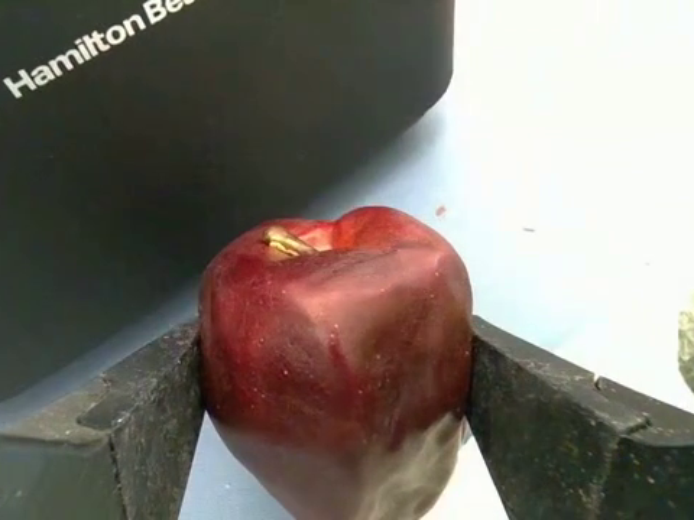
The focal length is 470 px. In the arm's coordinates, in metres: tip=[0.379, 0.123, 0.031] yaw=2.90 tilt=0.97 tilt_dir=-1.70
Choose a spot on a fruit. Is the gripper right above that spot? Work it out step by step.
Fruit: pixel (331, 347)
Spot straight below the gripper: (331, 345)
Gap right in the image ≈ 0.002 m
Gap up in the image ≈ -0.013 m
Image right, in the arm's axes = (cos(yaw), sin(yaw)) = (cos(2.90), sin(2.90)) = (-0.971, 0.239)
Image up, in the arm's axes = (-sin(yaw), cos(yaw)) = (-0.239, -0.971)
Move = gap right × image right + gap up × image up = 0.002 × (-0.971, 0.239) + (-0.013) × (-0.239, -0.971) = (0.001, 0.013) m
Target = tip + move = (0.379, 0.123) + (0.001, 0.013) = (0.380, 0.136) m
Distance to move = √(0.001² + 0.013²) = 0.013 m
Lined up (within 0.02 m)? 0.013 < 0.02, so yes
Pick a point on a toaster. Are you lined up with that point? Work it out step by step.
Toaster: pixel (83, 159)
Spot straight below the gripper: (331, 345)
Gap right in the image ≈ -0.061 m
Gap up in the image ≈ 0.047 m
Image right, in the arm's axes = (cos(yaw), sin(yaw)) = (cos(2.90), sin(2.90)) = (-0.971, 0.239)
Image up, in the arm's axes = (-sin(yaw), cos(yaw)) = (-0.239, -0.971)
Move = gap right × image right + gap up × image up = -0.061 × (-0.971, 0.239) + 0.047 × (-0.239, -0.971) = (0.048, -0.060) m
Target = tip + move = (0.379, 0.123) + (0.048, -0.060) = (0.427, 0.063) m
Distance to move = √(0.048² + (-0.060)²) = 0.077 m
Lined up (within 0.02 m)? 0.077 ≥ 0.02, so no
